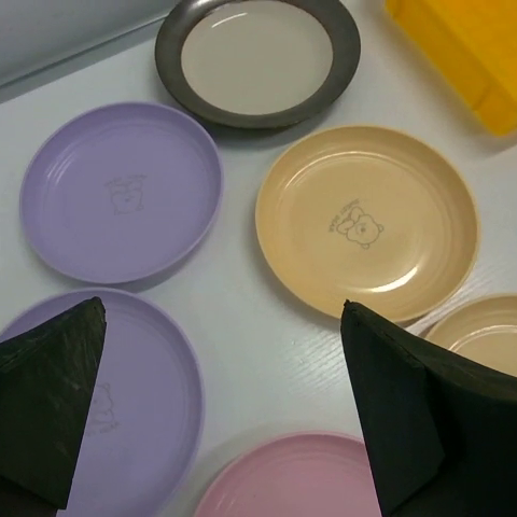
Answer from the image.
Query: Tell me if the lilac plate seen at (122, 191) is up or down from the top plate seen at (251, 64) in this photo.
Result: Down.
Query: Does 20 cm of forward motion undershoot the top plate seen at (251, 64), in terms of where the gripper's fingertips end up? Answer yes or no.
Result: Yes.
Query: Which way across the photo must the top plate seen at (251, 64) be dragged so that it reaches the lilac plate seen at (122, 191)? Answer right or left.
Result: Left.
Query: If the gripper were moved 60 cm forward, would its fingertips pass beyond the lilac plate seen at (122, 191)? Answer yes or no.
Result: Yes.
